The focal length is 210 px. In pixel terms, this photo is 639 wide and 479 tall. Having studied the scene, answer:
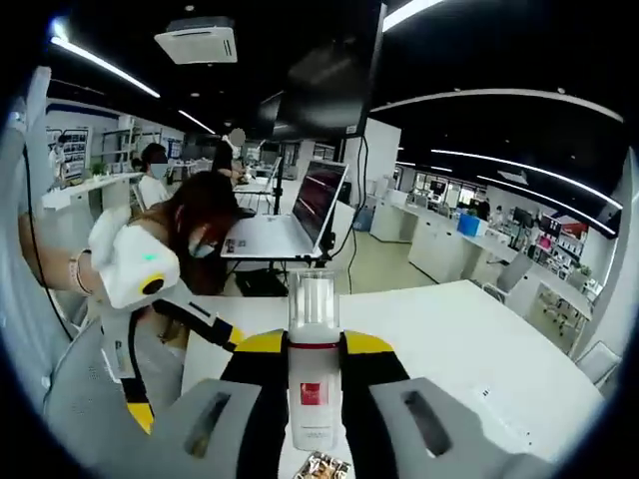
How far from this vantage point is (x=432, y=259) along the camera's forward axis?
96.35 inches

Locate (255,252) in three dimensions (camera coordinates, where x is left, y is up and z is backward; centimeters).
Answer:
(15.7, -3.4, -51.2)

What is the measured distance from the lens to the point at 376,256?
2921mm

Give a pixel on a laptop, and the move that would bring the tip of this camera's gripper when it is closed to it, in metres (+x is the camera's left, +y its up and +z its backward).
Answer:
(285,235), offset (0.111, 0.068, -0.512)

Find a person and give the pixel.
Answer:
[200,225]

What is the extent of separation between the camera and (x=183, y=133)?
376.8cm

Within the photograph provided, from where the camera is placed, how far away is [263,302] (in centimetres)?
51.6

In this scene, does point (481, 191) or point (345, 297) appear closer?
point (345, 297)

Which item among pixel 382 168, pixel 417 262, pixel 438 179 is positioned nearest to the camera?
pixel 417 262

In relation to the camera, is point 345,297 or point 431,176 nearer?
point 345,297

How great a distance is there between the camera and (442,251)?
2.298 m

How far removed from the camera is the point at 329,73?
15.37 inches

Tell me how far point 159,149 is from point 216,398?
64.38 inches

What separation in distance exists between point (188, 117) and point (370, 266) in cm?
495.1

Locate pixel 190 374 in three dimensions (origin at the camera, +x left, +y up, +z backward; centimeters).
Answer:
(22.5, -23.9, -26.3)

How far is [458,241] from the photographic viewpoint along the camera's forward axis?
206.8cm

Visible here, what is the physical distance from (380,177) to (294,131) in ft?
12.092

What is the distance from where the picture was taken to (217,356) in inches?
12.69

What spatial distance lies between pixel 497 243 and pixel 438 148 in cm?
310.1
